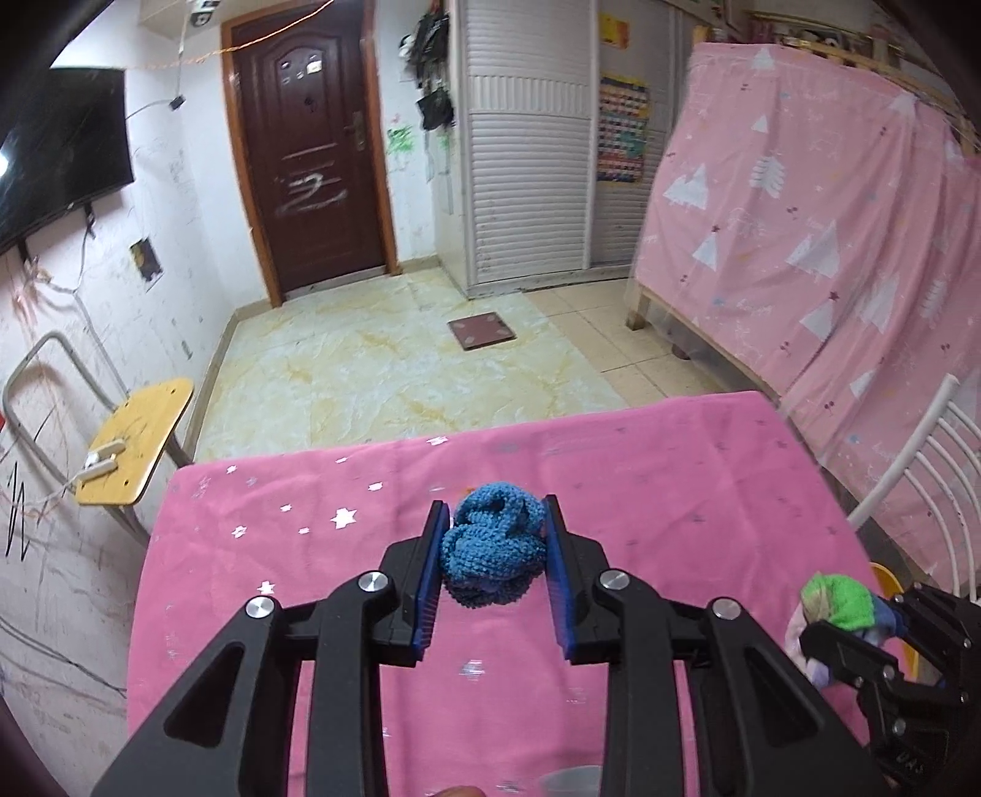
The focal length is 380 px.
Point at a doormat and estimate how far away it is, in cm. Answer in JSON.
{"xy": [482, 331], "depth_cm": 178.4}
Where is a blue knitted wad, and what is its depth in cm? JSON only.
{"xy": [494, 555], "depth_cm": 9.7}
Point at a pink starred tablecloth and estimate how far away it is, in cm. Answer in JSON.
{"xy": [675, 479], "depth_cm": 25.6}
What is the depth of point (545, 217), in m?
1.82
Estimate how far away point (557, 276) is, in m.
2.09
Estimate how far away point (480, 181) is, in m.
1.57
